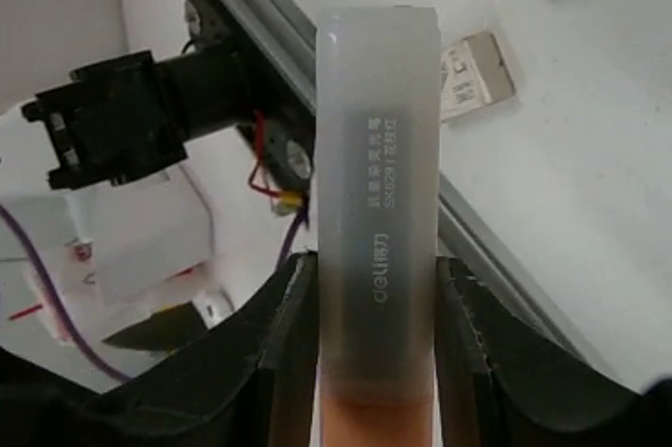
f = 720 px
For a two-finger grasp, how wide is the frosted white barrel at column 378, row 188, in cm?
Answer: 2.3 cm.
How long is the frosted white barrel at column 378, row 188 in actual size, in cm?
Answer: 7.5 cm.
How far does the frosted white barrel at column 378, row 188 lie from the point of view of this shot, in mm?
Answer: 132 mm.
